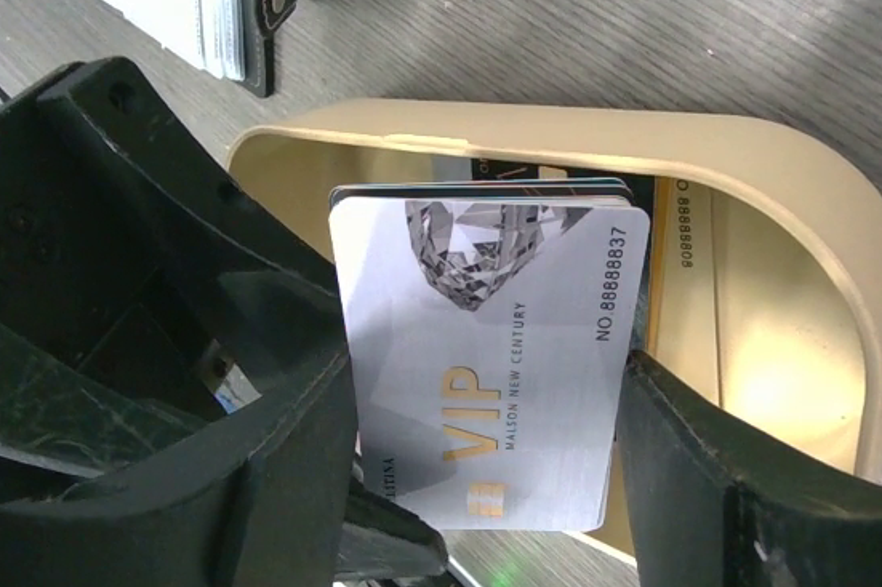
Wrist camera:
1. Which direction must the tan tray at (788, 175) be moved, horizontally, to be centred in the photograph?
left
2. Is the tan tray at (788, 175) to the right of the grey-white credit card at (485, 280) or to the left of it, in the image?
right
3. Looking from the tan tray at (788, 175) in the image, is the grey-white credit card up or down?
down
